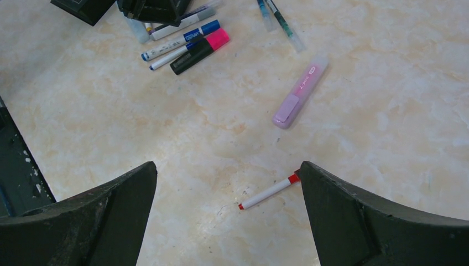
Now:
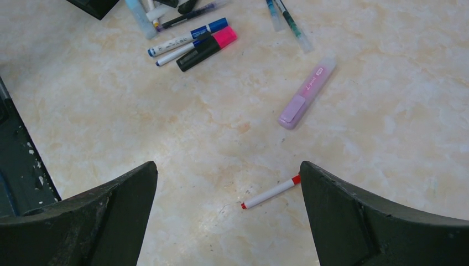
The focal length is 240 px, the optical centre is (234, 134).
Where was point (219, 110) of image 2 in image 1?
[214, 111]
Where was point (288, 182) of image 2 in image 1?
[284, 181]
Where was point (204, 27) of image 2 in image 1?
[197, 30]
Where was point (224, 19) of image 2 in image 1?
[217, 21]
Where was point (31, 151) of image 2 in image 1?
[27, 159]
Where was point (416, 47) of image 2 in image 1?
[407, 43]
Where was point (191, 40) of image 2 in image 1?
[184, 43]
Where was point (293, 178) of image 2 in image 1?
[289, 177]
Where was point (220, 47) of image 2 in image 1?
[213, 49]
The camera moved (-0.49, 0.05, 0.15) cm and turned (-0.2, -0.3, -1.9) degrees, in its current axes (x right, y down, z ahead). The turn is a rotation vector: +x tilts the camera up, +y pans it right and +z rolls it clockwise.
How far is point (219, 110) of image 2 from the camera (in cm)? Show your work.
In image 1: (214, 111)
Lens distortion: small
Without the rotation = (214, 111) rotated by (0.2, 0.3, 1.9) degrees = (216, 110)
Parallax in x = 216 - 219 = -3 px, too small to triangulate
Depth by eye ≈ 35.8 cm
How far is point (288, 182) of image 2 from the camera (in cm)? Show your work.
In image 1: (284, 181)
Lens distortion: small
Without the rotation = (284, 181) rotated by (0.2, 0.3, 1.9) degrees = (284, 182)
Parallax in x = 284 - 288 = -4 px, too small to triangulate
Depth by eye ≈ 29.9 cm
